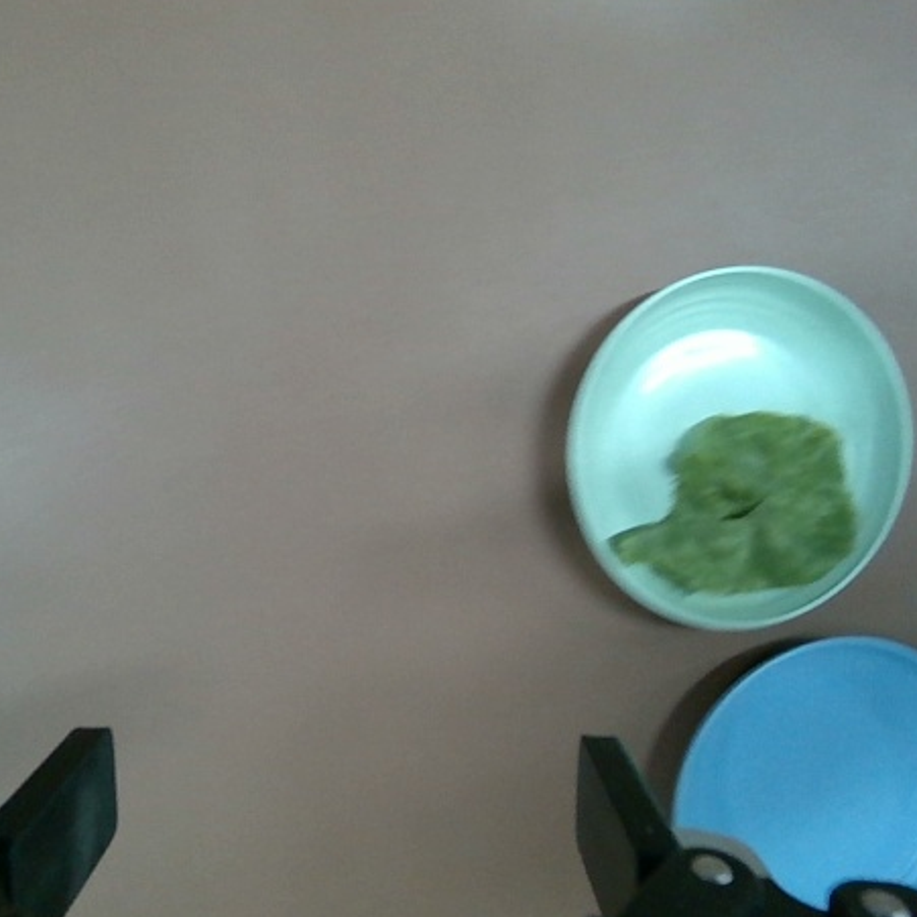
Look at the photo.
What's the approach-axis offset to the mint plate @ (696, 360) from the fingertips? 30.2 cm
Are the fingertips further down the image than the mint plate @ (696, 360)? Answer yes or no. Yes
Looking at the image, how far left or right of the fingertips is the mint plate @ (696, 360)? Right 18.3 cm
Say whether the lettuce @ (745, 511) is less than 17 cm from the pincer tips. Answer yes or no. No
